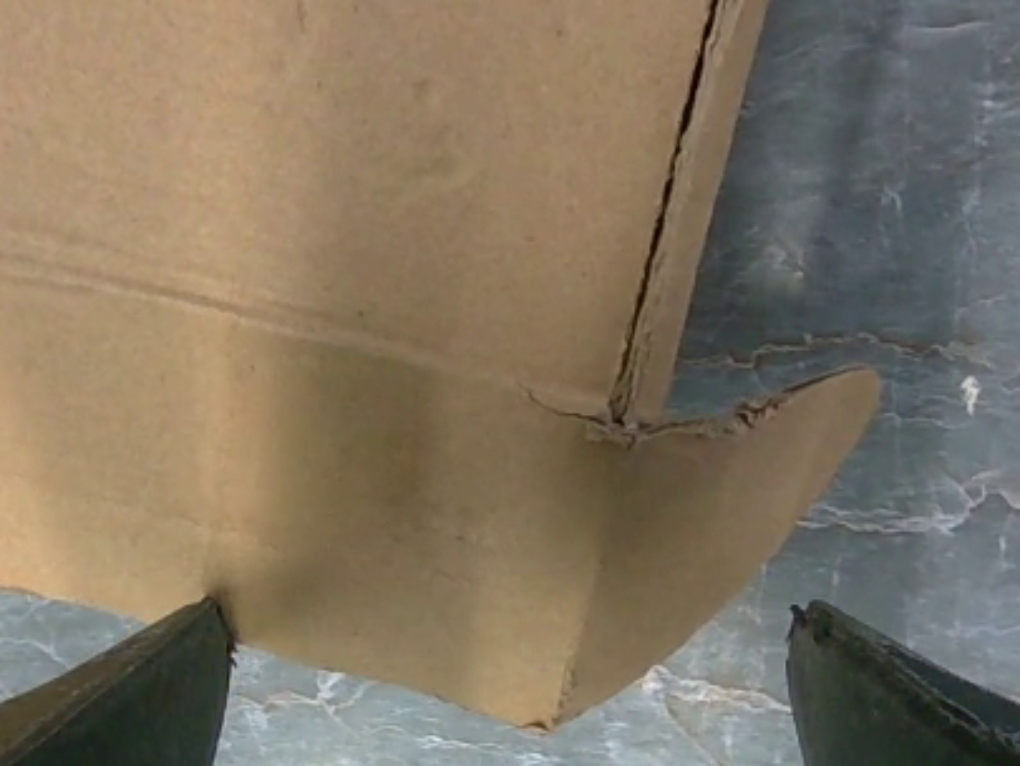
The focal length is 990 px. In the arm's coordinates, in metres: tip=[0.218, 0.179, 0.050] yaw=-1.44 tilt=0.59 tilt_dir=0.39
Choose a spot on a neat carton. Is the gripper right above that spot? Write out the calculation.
Neat carton: at (177, 255)
Going straight down, the gripper lands at: (503, 628)
Error right in the image ≈ -0.036 m
Error up in the image ≈ 0.055 m
Image right, in the arm's axes = (cos(yaw), sin(yaw)) = (cos(-1.44), sin(-1.44)) = (0.130, -0.991)
Image up, in the arm's axes = (-sin(yaw), cos(yaw)) = (0.991, 0.130)
Move = error right × image right + error up × image up = -0.036 × (0.130, -0.991) + 0.055 × (0.991, 0.130) = (0.050, 0.043) m
Target = tip + move = (0.218, 0.179) + (0.050, 0.043) = (0.268, 0.222) m
Distance to move = √(0.050² + 0.043²) = 0.066 m
Lined up (within 0.02 m)? 0.066 ≥ 0.02, so no
